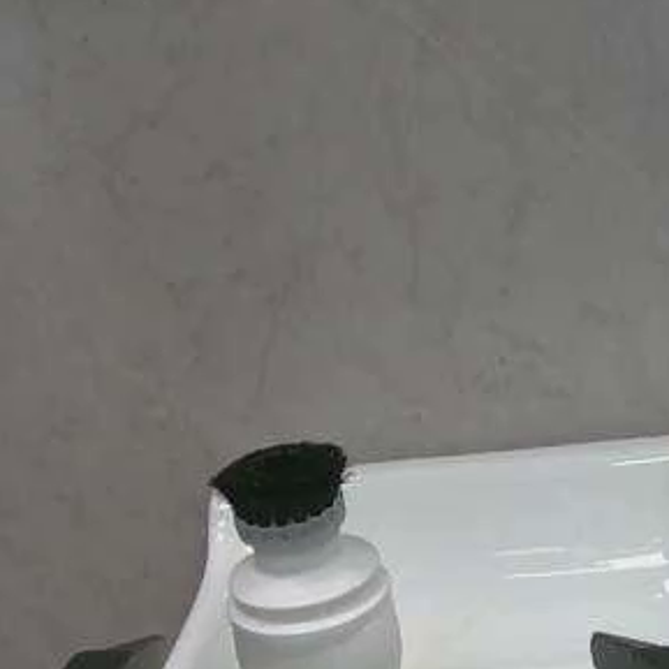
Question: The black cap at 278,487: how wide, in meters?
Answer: 0.027 meters

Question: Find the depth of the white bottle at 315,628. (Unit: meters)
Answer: 0.201 meters

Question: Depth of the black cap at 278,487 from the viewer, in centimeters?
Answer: 20.3 centimeters

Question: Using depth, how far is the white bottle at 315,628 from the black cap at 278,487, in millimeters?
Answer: 32 millimeters

